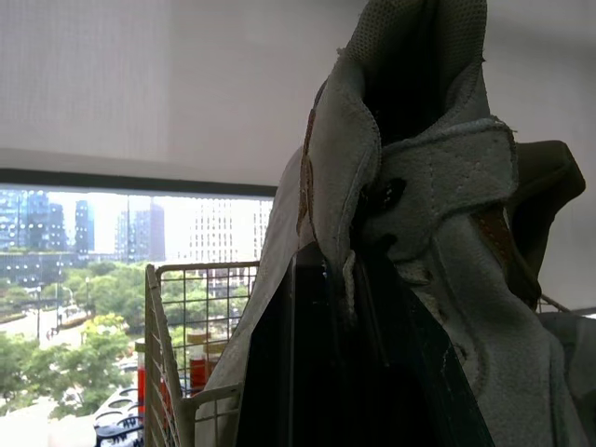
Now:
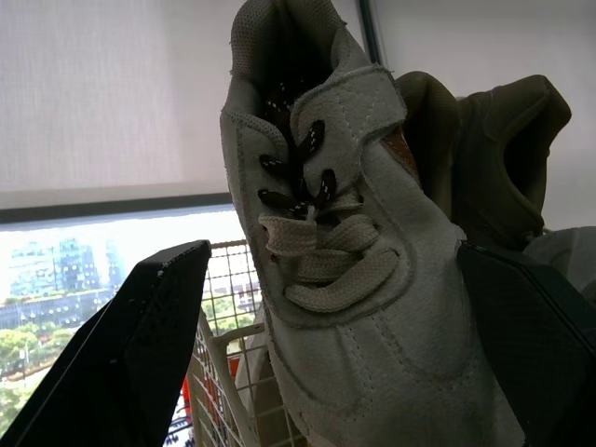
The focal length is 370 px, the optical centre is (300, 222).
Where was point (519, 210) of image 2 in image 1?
[519, 280]
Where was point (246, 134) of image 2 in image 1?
moved
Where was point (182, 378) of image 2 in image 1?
on the gripper
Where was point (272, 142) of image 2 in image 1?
moved
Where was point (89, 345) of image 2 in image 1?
on the gripper
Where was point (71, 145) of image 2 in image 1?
[53, 106]
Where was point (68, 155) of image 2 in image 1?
[49, 116]
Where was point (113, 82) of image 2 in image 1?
[109, 47]
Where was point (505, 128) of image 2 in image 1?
[518, 192]
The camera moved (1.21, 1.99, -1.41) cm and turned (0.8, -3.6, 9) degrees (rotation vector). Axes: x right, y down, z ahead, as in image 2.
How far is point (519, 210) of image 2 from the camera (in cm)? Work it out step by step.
In image 1: (519, 280)
Lens distortion: small
Corrected for the turn = (519, 280) rotated by (-0.8, 3.6, -9) degrees = (559, 249)
Disparity in x = 559 − 519 = 40 px
Pixels from centre = 559 − 300 = 259 px
Depth = (focal length × move right − pixels from centre × move ahead) ÷ disparity = (370 × 1.21 − 259 × (-1.41)) ÷ 40 = (447.7 − (-365.19)) ÷ 40 = 812.89 ÷ 40 = 20.3 cm
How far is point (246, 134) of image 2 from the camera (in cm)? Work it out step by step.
In image 1: it moved, so can't triangulate
Depth ≈ 10.9 cm
